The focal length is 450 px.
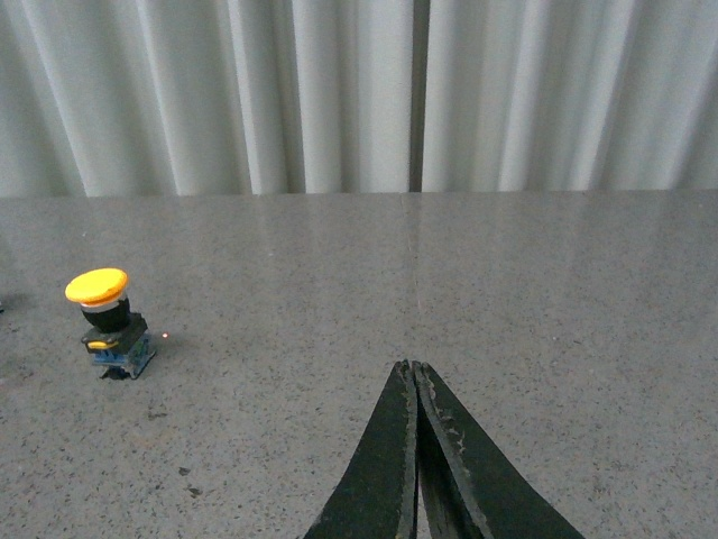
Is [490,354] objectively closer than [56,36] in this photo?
Yes

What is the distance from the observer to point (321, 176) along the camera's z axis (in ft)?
2.265

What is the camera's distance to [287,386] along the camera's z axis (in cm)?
32.4

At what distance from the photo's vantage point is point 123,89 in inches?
25.38

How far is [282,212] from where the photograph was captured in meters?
0.610

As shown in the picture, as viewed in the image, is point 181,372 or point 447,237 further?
point 447,237

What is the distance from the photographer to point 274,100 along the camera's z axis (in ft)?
2.122

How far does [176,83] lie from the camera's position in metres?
0.614

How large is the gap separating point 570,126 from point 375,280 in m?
0.431

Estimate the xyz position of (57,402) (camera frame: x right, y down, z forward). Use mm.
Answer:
(-213, 90, 312)

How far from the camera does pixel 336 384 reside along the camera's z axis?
1.068 feet

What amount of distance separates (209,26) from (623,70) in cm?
56.9

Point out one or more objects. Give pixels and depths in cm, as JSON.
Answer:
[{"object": "yellow button", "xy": [107, 322], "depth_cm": 30.5}]

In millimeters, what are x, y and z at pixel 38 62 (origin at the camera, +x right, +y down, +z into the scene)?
(-444, -294, 613)

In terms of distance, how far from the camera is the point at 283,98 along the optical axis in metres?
0.653

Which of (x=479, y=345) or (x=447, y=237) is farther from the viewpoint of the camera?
(x=447, y=237)

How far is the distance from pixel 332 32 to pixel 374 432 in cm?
63.9

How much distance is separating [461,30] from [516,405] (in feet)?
1.636
